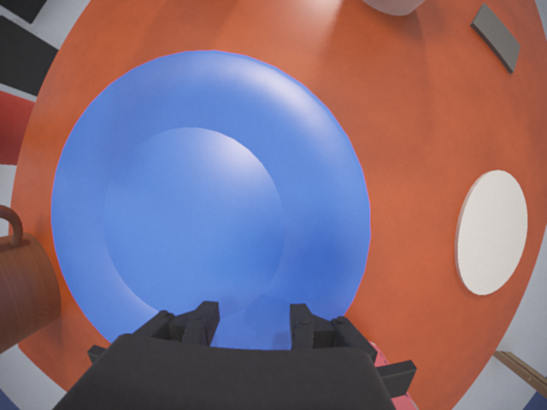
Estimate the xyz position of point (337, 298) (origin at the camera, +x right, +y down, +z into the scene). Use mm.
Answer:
(35, 52, 126)

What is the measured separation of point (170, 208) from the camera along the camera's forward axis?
134 mm

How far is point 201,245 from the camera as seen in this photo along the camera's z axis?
0.443 ft

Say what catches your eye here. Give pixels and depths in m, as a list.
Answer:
- coaster (491, 232): 0.134 m
- plate (209, 201): 0.134 m
- tile (491, 39): 0.122 m

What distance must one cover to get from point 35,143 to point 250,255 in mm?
212

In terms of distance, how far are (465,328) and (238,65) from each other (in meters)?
0.259

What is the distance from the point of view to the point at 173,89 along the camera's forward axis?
122 millimetres

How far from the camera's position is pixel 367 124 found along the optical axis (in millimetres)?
135

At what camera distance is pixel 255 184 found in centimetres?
13.3

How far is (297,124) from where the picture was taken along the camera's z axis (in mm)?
122

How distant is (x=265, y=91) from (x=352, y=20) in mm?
92

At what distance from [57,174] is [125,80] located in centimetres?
8.0

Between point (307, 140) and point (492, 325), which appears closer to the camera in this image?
point (307, 140)

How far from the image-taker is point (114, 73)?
5.22 inches

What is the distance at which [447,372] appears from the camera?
0.146m

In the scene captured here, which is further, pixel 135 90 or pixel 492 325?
pixel 492 325

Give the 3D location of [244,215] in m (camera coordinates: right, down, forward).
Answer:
(-0.016, 0.006, 0.134)
